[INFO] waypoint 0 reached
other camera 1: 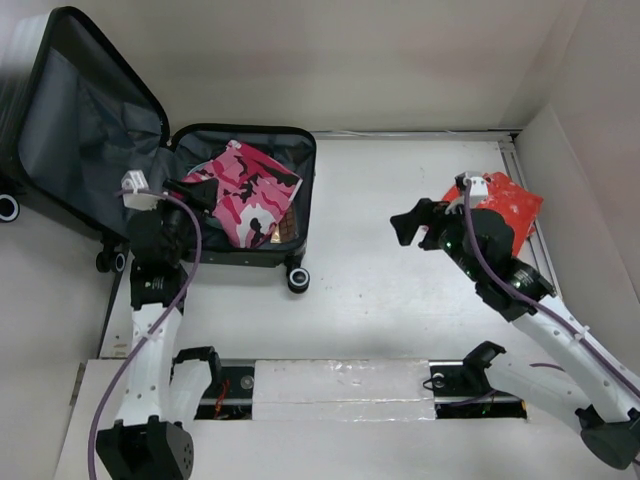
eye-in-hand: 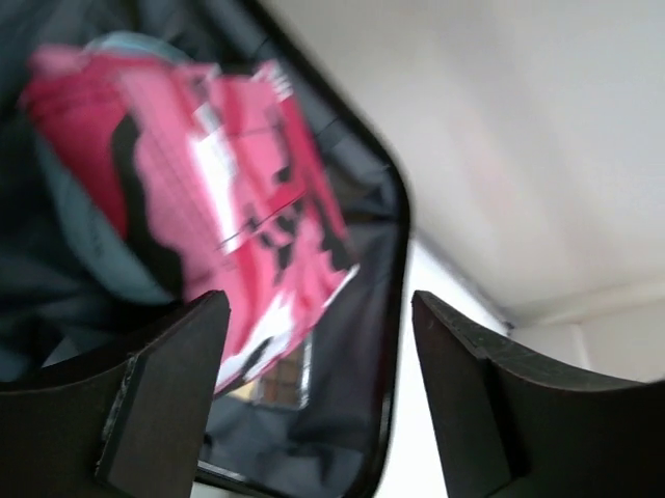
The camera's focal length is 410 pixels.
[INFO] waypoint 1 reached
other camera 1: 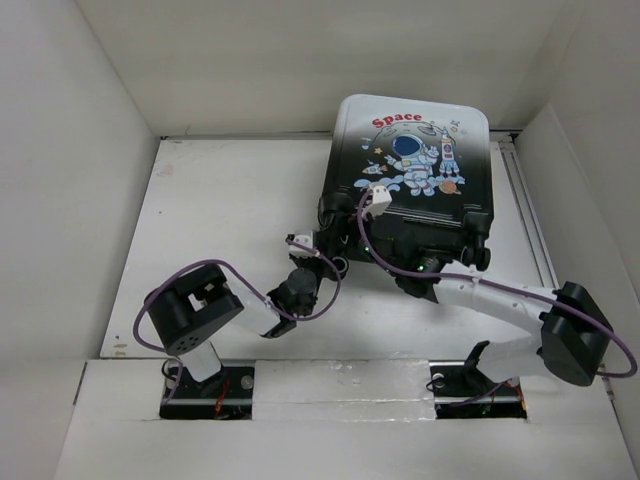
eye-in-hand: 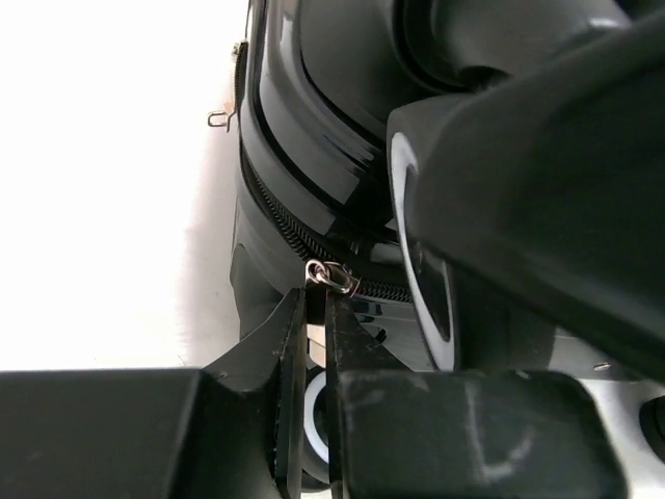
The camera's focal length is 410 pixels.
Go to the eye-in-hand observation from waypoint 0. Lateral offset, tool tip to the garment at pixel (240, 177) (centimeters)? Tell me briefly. Something like 6.1 cm left.
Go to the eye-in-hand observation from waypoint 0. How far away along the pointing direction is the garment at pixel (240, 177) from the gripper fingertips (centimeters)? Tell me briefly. Approx. 14.2 cm.
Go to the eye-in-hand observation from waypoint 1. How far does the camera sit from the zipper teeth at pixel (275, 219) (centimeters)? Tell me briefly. That's 15.7 cm.
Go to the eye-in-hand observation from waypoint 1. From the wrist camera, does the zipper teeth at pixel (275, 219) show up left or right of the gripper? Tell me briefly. For the zipper teeth at pixel (275, 219), it's left.
